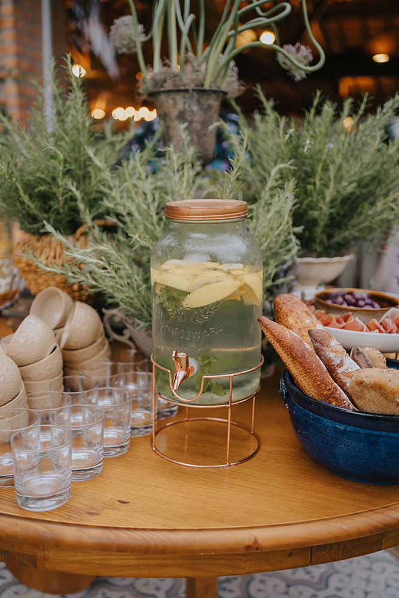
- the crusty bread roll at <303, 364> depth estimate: 908 millimeters
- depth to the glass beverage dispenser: 936 millimeters
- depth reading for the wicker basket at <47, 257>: 1290 millimeters
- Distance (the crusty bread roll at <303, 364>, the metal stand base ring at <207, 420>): 288 millimeters
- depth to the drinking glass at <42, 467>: 896 millimeters
